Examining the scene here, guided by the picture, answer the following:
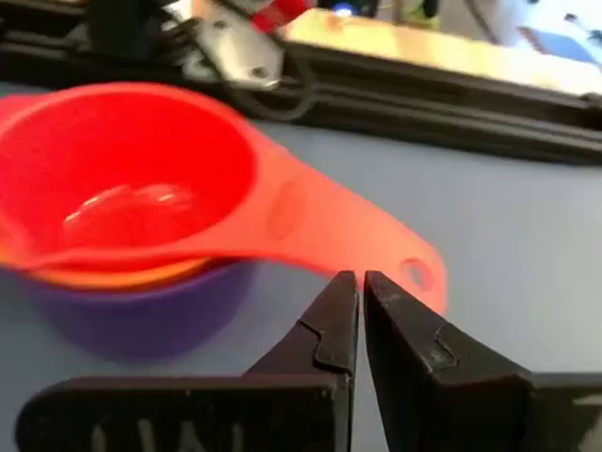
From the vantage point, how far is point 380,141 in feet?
0.816

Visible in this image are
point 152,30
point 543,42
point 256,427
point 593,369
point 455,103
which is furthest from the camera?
point 543,42

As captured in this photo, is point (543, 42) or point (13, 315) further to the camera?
point (543, 42)

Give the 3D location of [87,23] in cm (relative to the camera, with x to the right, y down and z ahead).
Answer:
(-10.9, -10.4, 21.5)

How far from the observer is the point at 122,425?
0.119 feet

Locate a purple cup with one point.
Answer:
(136, 308)

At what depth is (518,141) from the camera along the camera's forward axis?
250 mm

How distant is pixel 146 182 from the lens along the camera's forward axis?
157 mm

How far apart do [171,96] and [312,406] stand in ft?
0.430

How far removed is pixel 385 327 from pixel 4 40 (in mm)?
257

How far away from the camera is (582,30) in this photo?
288.3 centimetres

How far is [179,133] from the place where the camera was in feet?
0.485

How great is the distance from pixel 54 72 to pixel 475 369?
250mm

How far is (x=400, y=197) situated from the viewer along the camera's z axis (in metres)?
0.221

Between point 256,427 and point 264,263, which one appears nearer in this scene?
point 256,427

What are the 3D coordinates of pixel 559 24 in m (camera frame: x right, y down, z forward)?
(1.912, -1.486, 2.896)

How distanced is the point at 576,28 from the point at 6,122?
3779 millimetres

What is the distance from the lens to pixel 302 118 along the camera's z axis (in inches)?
9.49
